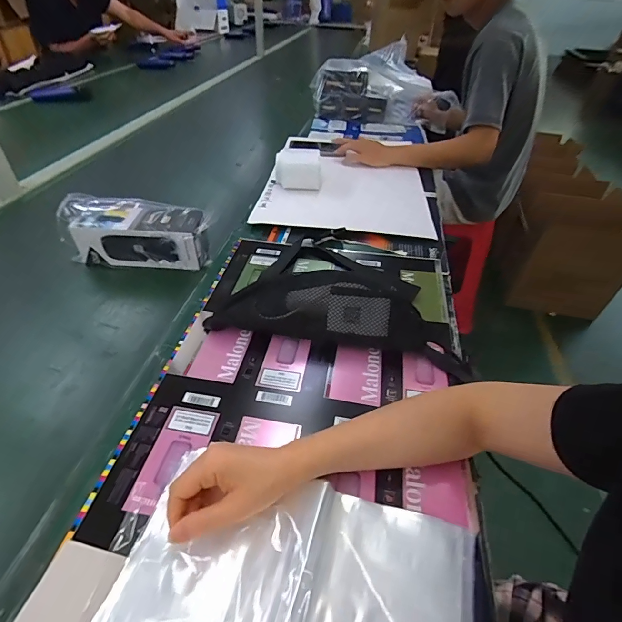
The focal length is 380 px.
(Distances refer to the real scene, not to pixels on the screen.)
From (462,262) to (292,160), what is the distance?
2.565ft

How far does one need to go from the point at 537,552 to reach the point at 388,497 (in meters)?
0.297

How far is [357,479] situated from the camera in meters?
0.380

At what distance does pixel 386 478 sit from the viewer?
389mm

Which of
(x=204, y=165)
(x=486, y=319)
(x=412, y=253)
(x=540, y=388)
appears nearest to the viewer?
(x=540, y=388)

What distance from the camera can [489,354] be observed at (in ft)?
5.708

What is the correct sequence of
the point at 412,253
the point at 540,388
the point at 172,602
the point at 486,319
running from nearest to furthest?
the point at 172,602, the point at 540,388, the point at 412,253, the point at 486,319

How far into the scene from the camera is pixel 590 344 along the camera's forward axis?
1.796 metres

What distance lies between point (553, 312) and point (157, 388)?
1.858m

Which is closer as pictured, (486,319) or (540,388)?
(540,388)

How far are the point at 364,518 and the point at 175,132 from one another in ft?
3.861

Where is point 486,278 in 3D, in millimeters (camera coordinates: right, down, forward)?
(786, -146, 1697)

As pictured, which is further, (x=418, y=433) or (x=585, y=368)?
(x=585, y=368)

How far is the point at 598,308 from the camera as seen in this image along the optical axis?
5.691 ft

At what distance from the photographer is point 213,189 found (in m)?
1.294

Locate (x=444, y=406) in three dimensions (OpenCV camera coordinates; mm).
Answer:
(136, 98, 387)

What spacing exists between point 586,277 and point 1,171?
6.804 ft

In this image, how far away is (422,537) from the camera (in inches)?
13.35

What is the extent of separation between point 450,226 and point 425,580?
1159mm

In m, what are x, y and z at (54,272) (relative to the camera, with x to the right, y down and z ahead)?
(-0.570, -0.085, 0.841)

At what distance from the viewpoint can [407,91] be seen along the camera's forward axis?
1.339m

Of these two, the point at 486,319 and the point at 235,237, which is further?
the point at 486,319

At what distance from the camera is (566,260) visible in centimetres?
164.0
